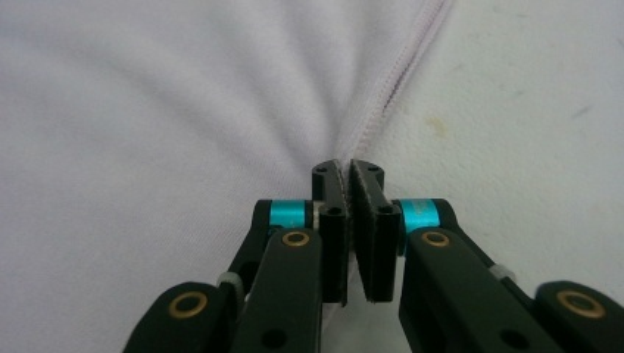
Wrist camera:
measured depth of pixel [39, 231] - 14 cm
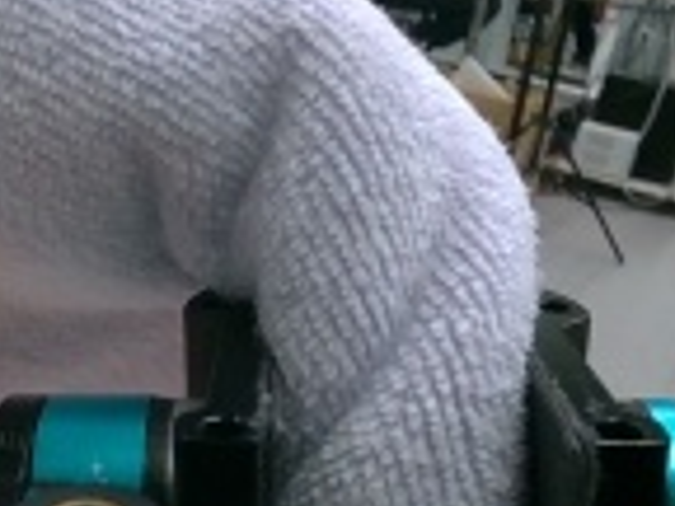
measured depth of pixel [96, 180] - 9 cm
